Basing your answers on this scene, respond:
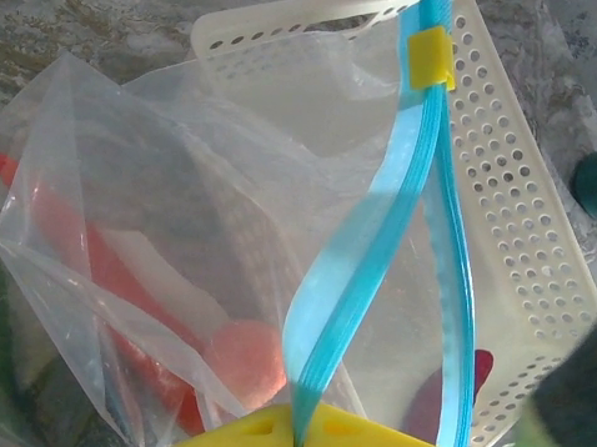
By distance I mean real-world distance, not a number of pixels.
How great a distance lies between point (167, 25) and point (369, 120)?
0.582 ft

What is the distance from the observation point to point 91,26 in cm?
32.1

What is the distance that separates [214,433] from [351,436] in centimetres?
2.1

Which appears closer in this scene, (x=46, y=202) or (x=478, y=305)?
(x=46, y=202)

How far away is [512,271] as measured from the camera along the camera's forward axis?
1.520 feet

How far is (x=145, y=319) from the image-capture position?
10.53 inches

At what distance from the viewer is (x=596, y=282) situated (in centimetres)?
54.9

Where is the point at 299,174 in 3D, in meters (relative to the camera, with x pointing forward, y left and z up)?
(0.370, 0.000, 0.037)

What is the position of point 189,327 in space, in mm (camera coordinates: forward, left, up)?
(276, 63, -60)

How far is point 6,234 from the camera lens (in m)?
0.263

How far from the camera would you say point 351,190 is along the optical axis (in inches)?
15.27

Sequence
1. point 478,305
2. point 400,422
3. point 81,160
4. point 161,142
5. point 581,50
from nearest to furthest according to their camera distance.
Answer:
1. point 81,160
2. point 161,142
3. point 400,422
4. point 478,305
5. point 581,50

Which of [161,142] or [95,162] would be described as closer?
[95,162]

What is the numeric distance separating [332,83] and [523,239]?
0.714 ft

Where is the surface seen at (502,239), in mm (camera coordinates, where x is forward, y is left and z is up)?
(456, -189, -15)

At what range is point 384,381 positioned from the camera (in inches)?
14.78

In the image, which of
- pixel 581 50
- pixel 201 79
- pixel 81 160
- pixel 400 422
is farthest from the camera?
pixel 581 50

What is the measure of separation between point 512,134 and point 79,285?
35.1 centimetres

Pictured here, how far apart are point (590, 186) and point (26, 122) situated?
0.554 meters

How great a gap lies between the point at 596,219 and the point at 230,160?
453mm

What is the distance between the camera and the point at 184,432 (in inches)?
10.34

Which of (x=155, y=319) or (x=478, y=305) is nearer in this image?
(x=155, y=319)

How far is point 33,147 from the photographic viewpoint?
0.283 m
